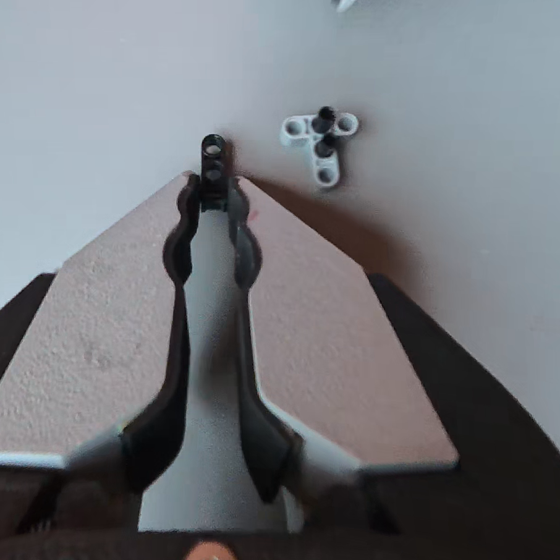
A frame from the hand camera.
Work out how far the small black connector seen at (214, 168) is from the camera's viewpoint.

It's roughly 0.148 metres from the lens.

How far is it from the grey table seen at (7, 148) over to the small black connector seen at (214, 168)?

0.067 metres or so.

Let me know the depth of the grey table seen at (7, 148).

Around 0.144 metres.

Calculate the distance from the surface at (39, 151) to the surface at (46, 515).

0.120 metres

what depth is the surface at (17, 27) at

Close to 0.148 metres.

Quick one: depth of the surface at (161, 140)?

Maybe 0.152 metres.

